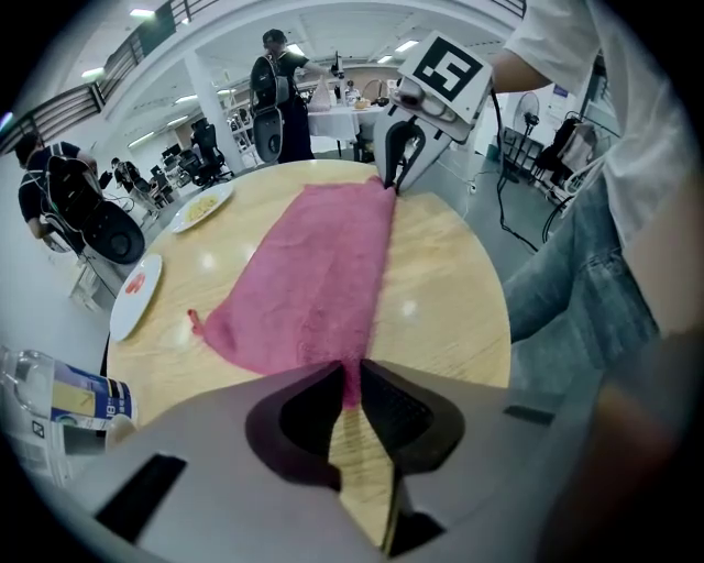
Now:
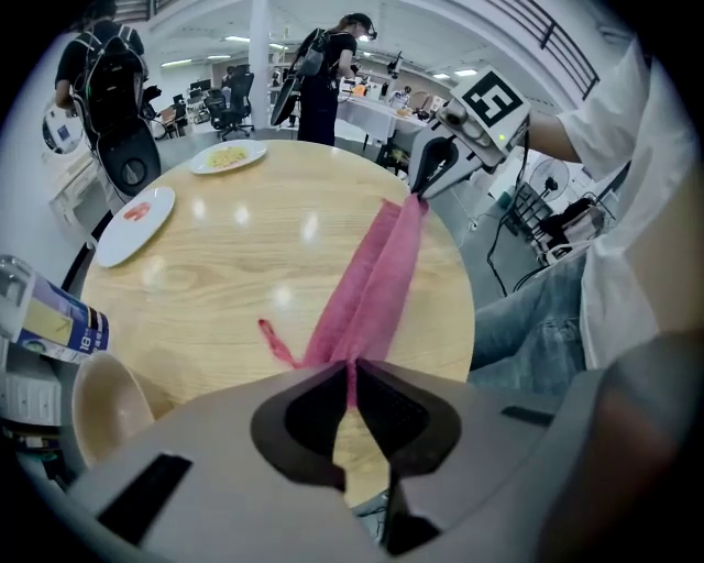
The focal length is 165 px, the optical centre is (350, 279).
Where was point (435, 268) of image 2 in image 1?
[435, 241]
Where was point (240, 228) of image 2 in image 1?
[222, 269]
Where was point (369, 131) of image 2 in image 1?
[337, 136]
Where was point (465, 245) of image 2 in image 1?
[471, 211]
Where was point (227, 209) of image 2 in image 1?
[208, 255]
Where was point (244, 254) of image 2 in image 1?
[228, 293]
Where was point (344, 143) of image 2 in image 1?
[320, 157]
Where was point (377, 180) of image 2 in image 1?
[348, 175]
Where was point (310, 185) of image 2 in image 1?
[280, 204]
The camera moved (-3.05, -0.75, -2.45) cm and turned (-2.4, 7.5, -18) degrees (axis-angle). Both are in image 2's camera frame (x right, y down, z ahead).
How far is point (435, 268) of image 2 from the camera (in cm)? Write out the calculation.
In image 1: (435, 241)
Lens distortion: too large to triangulate
Depth by eye ≈ 21.0 cm
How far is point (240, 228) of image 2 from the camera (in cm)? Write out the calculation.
In image 1: (222, 269)
Lens distortion: too large to triangulate
Depth by eye ≈ 16.9 cm
